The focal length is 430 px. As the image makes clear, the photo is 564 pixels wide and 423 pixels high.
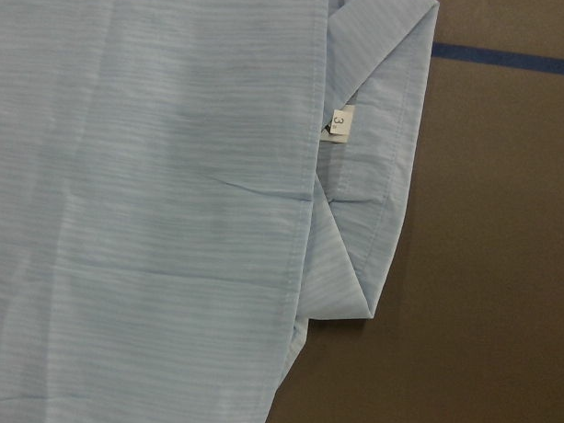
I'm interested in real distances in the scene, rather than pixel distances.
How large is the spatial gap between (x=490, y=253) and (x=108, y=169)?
0.24 meters

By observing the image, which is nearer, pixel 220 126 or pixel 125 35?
pixel 220 126

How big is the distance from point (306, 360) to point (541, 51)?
0.765 feet

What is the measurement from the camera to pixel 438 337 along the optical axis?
237 millimetres

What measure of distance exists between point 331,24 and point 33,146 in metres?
0.21

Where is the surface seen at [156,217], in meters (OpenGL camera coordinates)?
(-0.079, -0.004, -0.267)

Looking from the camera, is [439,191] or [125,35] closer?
[439,191]

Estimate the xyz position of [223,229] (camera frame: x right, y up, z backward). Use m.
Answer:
(-0.036, -0.011, -0.260)

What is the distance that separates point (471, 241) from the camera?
0.24m

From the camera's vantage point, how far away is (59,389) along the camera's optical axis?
254mm

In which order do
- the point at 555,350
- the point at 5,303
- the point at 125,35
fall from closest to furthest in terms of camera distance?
the point at 555,350, the point at 5,303, the point at 125,35

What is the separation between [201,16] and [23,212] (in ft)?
0.58

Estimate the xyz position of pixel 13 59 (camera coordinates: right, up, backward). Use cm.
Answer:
(-19.2, 10.9, -30.2)

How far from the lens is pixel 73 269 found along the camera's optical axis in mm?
266

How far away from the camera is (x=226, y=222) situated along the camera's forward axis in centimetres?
26.1

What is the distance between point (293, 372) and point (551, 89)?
0.743ft

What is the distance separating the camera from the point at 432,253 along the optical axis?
0.24m

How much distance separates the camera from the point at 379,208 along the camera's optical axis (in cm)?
25.1

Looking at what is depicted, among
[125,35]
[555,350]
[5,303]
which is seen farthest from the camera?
[125,35]

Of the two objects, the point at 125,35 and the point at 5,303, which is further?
the point at 125,35

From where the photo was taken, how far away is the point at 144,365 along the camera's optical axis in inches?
9.91

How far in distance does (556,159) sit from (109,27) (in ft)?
0.98

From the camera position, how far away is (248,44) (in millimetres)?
281
